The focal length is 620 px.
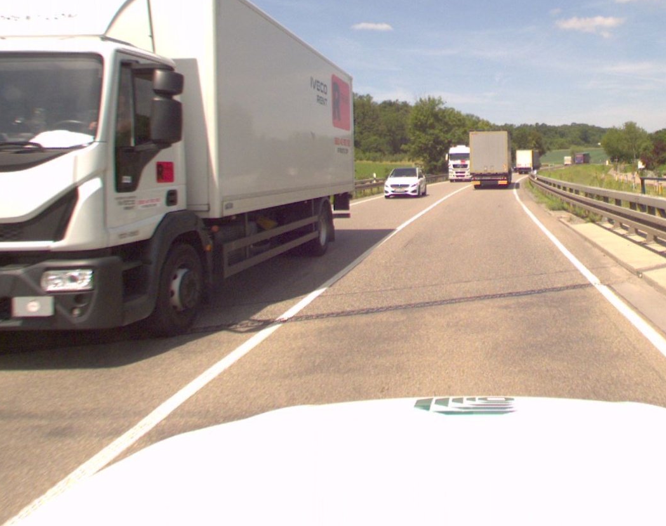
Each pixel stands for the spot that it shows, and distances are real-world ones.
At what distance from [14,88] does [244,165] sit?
2.37 meters

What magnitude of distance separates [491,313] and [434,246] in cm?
560

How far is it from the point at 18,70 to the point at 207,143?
1.96m

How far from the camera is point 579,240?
39.2 feet

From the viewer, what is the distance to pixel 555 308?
642 centimetres

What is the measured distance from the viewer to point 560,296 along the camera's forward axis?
7050mm

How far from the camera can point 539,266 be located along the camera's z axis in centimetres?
925

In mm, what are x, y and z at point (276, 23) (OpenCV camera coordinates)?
(-786, -3280, 8490)

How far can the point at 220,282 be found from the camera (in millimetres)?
7062

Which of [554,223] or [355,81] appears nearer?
[355,81]

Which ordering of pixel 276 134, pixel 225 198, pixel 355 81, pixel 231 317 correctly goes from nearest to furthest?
pixel 231 317 < pixel 225 198 < pixel 276 134 < pixel 355 81

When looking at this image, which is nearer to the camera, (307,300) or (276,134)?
(307,300)

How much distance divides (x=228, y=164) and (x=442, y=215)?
41.8 feet

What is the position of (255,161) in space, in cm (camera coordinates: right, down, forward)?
(-92, -124, 777)

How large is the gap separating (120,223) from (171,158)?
74 cm

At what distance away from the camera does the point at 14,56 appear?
6.59 metres

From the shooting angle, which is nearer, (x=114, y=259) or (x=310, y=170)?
(x=114, y=259)

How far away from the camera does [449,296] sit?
744 centimetres

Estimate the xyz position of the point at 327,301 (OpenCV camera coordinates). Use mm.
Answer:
(-22, 431, 7620)

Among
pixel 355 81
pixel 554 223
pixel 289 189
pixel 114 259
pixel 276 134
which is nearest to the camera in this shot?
pixel 114 259

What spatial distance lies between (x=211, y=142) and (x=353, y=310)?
2334mm

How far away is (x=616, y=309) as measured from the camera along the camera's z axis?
6.17 meters

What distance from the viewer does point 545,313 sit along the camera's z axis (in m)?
6.28
